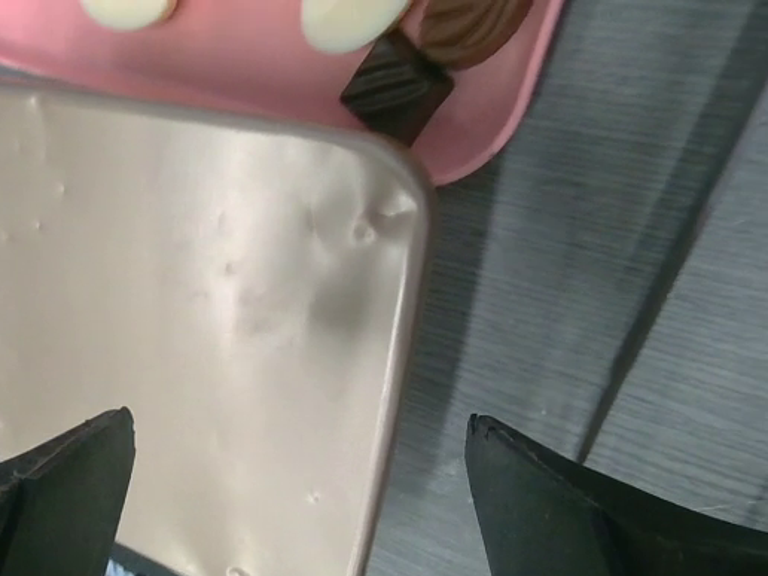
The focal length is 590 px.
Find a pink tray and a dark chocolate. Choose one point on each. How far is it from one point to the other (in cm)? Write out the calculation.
Pink tray: at (212, 58), depth ≈ 21.5 cm
Dark chocolate: at (395, 93), depth ≈ 17.6 cm
Difference across the image ≈ 6.9 cm
Depth difference = 21.5 - 17.6 = 3.9 cm
Straight-line distance = sqrt(difference across the image^2 + depth difference^2) = sqrt(6.9^2 + 3.9^2) = 7.9 cm
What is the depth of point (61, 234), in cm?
19.7
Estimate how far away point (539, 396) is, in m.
0.21
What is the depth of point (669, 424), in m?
0.19
